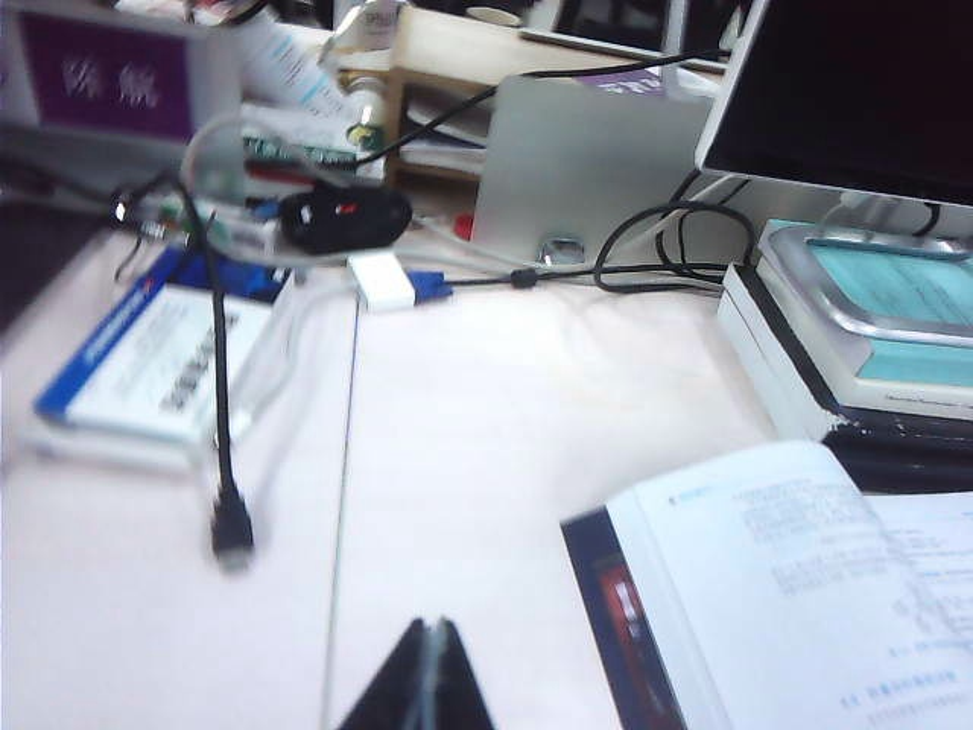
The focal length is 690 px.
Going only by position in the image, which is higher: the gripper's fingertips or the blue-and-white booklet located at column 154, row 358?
The blue-and-white booklet located at column 154, row 358.
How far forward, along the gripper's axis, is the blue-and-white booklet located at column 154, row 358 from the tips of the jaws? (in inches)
12.8 inches.
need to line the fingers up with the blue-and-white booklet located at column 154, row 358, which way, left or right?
Left.
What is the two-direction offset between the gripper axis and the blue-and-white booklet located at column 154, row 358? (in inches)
8.5 inches to the left and 5.2 inches down.
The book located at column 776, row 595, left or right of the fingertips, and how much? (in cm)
14.8 centimeters to the right.
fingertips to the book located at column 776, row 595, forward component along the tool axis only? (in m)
0.189 meters.
